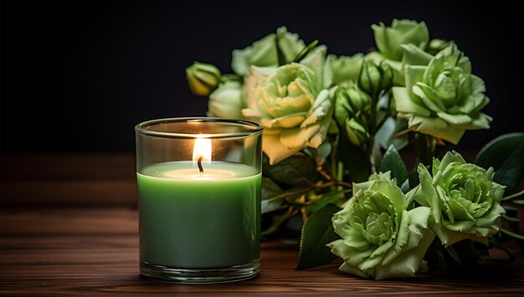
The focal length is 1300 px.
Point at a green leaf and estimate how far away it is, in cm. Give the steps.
Pixel: (317, 238)
Endpoints: (307, 268), (328, 204)
Size in pixels = √((328 − 307)² + (268 − 204)²) = 67 px
True size ≈ 4.0 cm
Distance = focal length × true size ÷ size in pixels = 1300 × 4.0 ÷ 67 = 77.6 cm
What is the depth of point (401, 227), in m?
0.73
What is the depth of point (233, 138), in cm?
73.6
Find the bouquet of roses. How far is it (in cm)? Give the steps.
Pixel: (362, 150)
Endpoints: (196, 62), (522, 238)
Size in pixels = √((522 − 196)² + (238 − 62)²) = 370 px
True size ≈ 22.9 cm
Distance = focal length × true size ÷ size in pixels = 1300 × 22.9 ÷ 370 = 80.5 cm
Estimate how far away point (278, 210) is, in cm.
86.6
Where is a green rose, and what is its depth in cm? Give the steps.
Pixel: (290, 104)
Endpoints: (272, 164), (316, 48)
Size in pixels = √((316 − 272)² + (164 − 48)²) = 124 px
True size ≈ 7.7 cm
Distance = focal length × true size ÷ size in pixels = 1300 × 7.7 ÷ 124 = 80.7 cm
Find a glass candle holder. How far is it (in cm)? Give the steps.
Pixel: (198, 198)
Endpoints: (197, 118), (200, 282)
Size in pixels = √((200 − 197)² + (282 − 118)²) = 164 px
True size ≈ 9.3 cm
Distance = focal length × true size ÷ size in pixels = 1300 × 9.3 ÷ 164 = 73.7 cm
